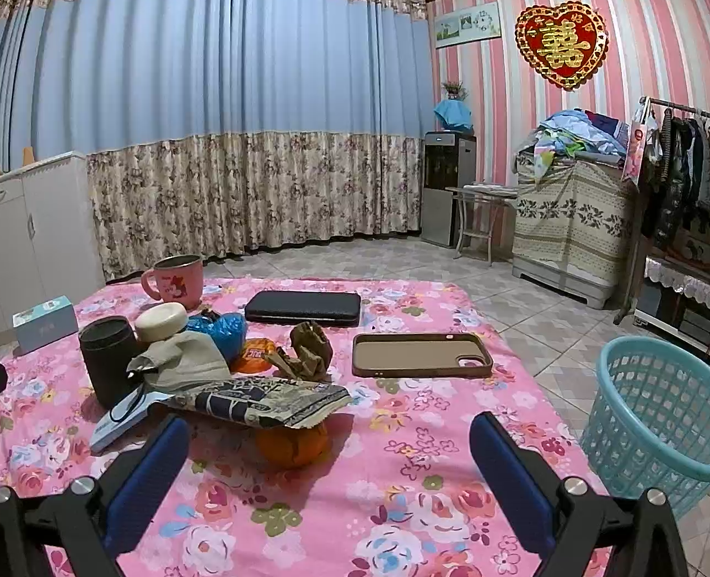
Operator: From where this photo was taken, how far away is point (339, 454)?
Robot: 222 millimetres
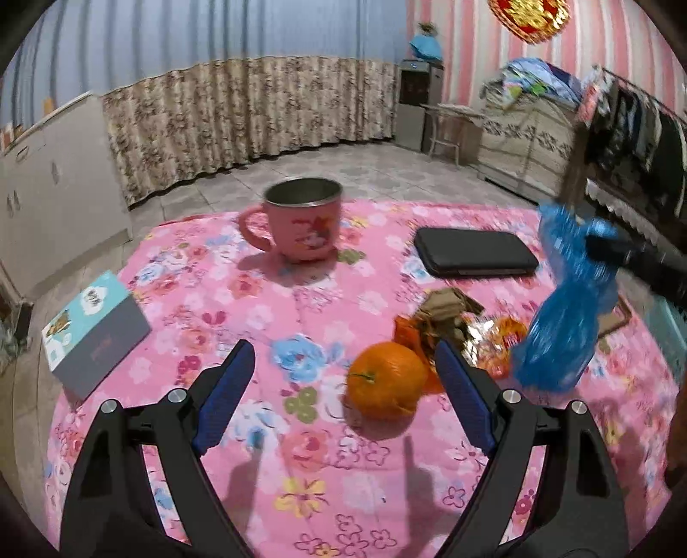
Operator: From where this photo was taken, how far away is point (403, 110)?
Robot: 2380 millimetres
